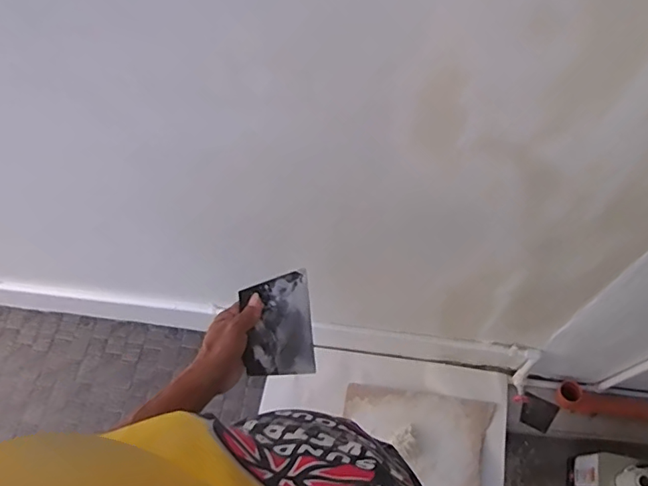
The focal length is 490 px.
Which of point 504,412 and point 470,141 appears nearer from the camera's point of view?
point 470,141

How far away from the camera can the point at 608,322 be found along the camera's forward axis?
2.947ft

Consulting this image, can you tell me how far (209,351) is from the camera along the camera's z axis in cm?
60.9

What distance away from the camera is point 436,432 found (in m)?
1.38

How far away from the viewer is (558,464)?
53.77 inches

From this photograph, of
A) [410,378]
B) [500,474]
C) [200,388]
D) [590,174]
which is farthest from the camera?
[410,378]

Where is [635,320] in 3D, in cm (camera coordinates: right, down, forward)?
(59.1, 14.8, 86.6)

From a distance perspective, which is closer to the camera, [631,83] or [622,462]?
[631,83]

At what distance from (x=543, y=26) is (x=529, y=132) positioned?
126 millimetres

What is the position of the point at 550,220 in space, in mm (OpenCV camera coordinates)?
(301, -29, 618)

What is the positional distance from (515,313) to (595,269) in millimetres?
265

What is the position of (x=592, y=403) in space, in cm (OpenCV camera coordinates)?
(78.7, 47.3, 134.9)

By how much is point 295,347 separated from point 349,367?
883 millimetres

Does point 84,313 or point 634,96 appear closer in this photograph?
point 634,96

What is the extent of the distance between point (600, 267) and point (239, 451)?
2.040ft

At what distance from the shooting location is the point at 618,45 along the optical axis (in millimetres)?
374

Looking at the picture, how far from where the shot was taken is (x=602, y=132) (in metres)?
0.46

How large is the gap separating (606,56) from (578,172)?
6.37 inches

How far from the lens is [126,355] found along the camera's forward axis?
167.0 centimetres

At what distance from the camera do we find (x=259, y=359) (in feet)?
2.21

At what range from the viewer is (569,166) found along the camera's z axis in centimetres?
51.7

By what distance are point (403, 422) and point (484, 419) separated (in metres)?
0.23

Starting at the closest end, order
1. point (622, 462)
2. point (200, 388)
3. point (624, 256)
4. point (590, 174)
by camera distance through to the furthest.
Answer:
point (590, 174), point (200, 388), point (624, 256), point (622, 462)
